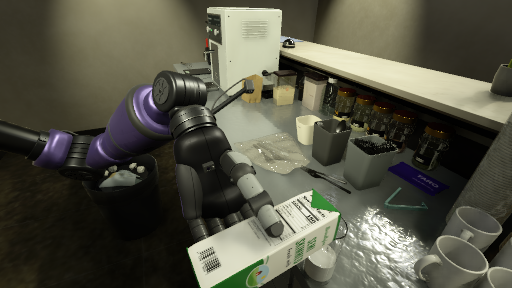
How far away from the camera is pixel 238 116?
3.911 feet

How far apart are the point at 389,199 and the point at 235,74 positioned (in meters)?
1.011

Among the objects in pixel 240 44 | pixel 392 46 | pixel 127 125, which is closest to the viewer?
pixel 127 125

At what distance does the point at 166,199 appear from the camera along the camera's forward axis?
1.891 m

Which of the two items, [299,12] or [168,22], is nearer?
[168,22]

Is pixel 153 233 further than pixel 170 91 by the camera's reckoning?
Yes

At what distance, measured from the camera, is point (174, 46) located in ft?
8.649

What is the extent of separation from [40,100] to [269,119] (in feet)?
8.503

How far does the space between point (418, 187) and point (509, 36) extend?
1645mm

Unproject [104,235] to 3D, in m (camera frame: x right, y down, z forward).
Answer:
(-1.036, 0.625, 1.588)

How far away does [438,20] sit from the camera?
187.9 cm

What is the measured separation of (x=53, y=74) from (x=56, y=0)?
679 mm

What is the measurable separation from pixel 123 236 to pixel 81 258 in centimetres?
25.2

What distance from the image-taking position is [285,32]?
10.141 feet

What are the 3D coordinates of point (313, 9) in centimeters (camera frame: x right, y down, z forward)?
(76.6, -179.3, 309.7)

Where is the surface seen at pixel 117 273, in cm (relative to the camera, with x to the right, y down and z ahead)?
(-81.5, 76.2, 136.7)

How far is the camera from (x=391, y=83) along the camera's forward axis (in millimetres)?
836

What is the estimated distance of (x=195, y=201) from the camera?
0.423 meters

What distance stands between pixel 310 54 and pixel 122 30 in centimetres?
208.9

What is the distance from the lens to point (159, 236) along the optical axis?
1.590 metres

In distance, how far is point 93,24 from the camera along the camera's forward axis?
226.1 cm

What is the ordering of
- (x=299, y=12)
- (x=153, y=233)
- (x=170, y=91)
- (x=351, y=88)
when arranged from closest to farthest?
(x=170, y=91) → (x=351, y=88) → (x=153, y=233) → (x=299, y=12)
